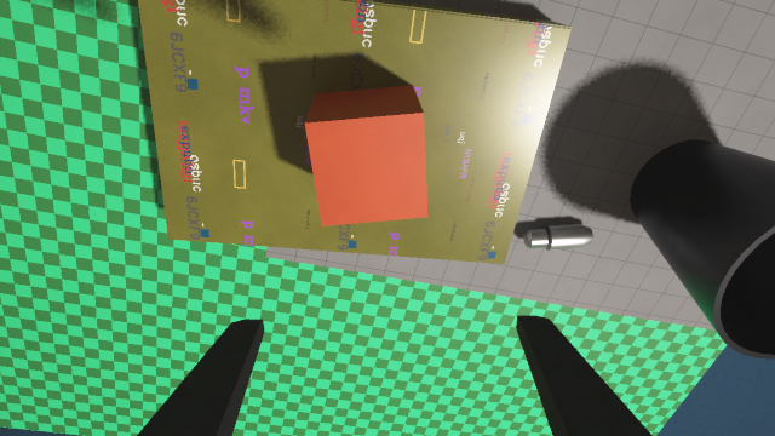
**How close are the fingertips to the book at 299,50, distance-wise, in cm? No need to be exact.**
approx. 16 cm

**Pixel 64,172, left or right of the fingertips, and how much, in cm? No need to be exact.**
left by 19 cm

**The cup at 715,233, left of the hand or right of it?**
right

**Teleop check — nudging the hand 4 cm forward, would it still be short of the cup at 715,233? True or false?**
true

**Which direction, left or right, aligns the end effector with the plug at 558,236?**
right

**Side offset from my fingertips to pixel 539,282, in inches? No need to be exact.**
right by 4 in

